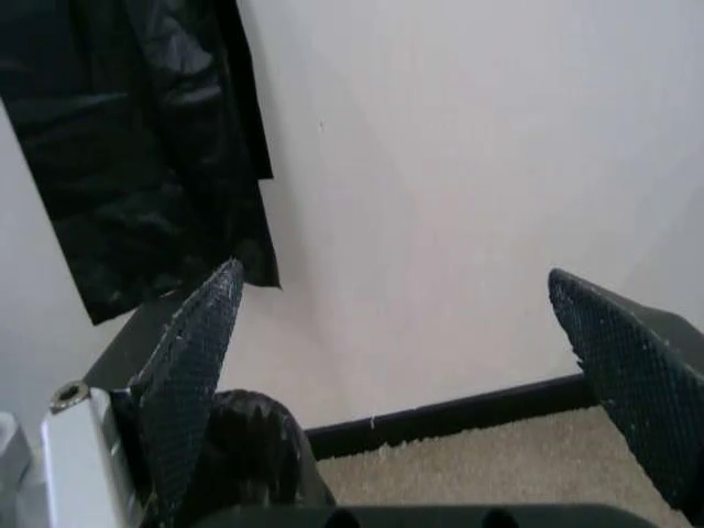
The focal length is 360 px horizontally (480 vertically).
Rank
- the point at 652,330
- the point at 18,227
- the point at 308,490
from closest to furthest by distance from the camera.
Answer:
the point at 652,330
the point at 308,490
the point at 18,227

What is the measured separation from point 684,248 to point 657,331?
622 mm

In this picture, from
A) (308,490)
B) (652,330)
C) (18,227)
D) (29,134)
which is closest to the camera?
(652,330)

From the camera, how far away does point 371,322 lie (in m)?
0.58

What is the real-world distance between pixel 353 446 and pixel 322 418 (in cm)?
6.8

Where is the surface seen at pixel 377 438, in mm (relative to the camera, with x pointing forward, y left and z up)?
(637, -55, -232)

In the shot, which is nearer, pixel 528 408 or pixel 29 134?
pixel 29 134

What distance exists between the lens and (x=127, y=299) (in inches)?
20.39

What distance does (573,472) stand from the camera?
52.6 centimetres

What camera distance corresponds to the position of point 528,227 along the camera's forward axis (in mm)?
523

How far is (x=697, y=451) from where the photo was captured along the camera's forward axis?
0.07m

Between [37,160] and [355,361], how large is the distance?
1.564ft

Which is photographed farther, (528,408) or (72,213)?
(528,408)

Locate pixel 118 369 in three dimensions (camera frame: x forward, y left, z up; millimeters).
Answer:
(71, 46, -16)

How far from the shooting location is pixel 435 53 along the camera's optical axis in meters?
0.46

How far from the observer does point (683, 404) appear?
0.230ft

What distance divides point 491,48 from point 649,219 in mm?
307

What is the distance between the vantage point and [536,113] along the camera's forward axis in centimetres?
47.7

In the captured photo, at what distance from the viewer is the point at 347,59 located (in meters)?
0.47

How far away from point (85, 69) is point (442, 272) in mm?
511

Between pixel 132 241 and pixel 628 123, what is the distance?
694 millimetres

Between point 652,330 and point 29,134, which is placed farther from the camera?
point 29,134

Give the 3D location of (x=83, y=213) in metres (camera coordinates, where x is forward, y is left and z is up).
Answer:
(0.462, 0.345, 0.051)
